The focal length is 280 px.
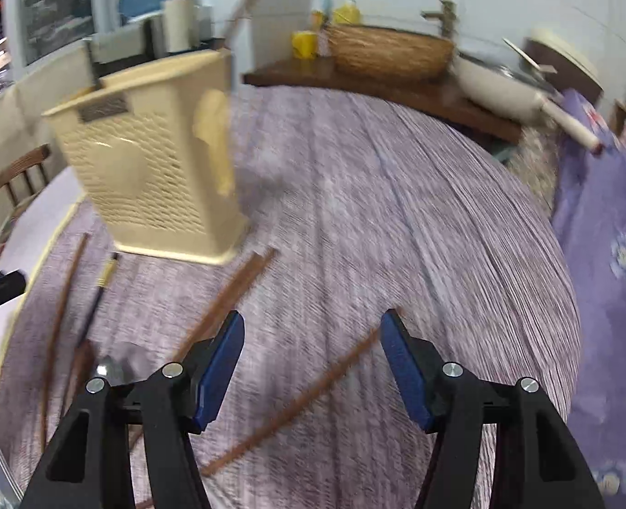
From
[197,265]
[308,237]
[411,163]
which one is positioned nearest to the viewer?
[197,265]

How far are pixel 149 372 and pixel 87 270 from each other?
0.139 m

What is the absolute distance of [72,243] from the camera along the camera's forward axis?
0.235m

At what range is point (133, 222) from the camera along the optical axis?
199 millimetres

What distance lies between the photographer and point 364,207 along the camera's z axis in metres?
0.266

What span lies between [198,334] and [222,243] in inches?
2.90

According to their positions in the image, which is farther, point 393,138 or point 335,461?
point 393,138

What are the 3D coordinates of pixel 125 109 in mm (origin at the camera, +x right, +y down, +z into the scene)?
(-108, -82, 119)

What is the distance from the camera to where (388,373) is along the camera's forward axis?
0.532ft

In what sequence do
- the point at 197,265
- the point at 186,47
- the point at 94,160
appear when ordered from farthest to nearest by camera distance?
the point at 186,47 → the point at 197,265 → the point at 94,160

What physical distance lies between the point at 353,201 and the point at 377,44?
519 mm

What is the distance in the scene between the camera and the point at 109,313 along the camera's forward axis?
0.184 meters

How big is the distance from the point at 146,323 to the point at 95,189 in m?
0.115

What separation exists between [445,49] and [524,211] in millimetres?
536

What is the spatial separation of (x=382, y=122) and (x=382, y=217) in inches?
9.42

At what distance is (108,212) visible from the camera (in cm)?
19.4

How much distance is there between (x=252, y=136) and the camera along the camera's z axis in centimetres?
37.4

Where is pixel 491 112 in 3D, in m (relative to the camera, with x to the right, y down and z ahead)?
(0.427, -0.333, 0.508)

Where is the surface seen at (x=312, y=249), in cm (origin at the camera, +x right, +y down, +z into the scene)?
(0.0, -0.4, 23.1)

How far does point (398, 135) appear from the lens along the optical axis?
1.245 ft

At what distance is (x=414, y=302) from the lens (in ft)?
0.644

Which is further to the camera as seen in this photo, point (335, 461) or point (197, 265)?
point (197, 265)
